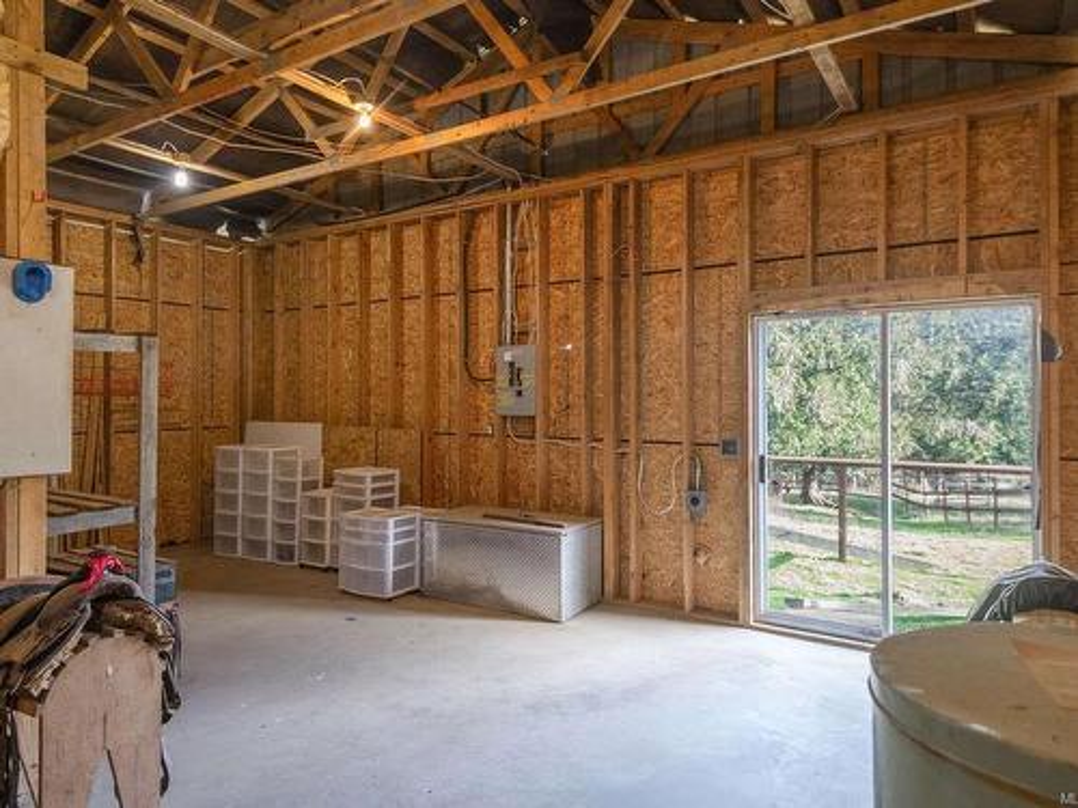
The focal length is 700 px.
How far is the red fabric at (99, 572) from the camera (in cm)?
194.2
